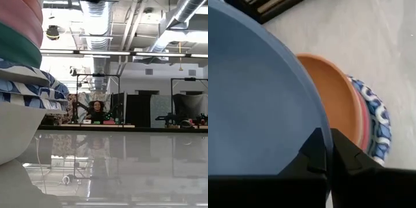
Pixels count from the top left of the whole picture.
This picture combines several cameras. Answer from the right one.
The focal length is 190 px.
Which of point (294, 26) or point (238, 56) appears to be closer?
point (238, 56)

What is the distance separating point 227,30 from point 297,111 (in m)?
0.06

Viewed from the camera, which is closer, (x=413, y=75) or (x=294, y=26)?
(x=413, y=75)

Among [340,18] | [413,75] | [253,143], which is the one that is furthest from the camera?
[340,18]

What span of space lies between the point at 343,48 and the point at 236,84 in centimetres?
29.8

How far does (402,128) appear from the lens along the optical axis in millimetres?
301

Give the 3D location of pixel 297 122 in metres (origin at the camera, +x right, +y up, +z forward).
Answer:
(-0.009, -0.011, 0.111)

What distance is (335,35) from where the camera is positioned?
38.9 centimetres

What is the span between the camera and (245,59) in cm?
10.5

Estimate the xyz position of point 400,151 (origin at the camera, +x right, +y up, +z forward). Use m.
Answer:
(0.137, -0.074, 0.296)

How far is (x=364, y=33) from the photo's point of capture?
1.189ft

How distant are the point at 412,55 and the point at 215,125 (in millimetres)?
315

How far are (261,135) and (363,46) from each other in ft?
0.98

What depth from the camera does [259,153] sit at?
0.13 m

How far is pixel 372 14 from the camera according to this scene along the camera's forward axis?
0.36 metres

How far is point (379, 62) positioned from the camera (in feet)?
1.11

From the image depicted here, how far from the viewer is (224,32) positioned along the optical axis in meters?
0.10
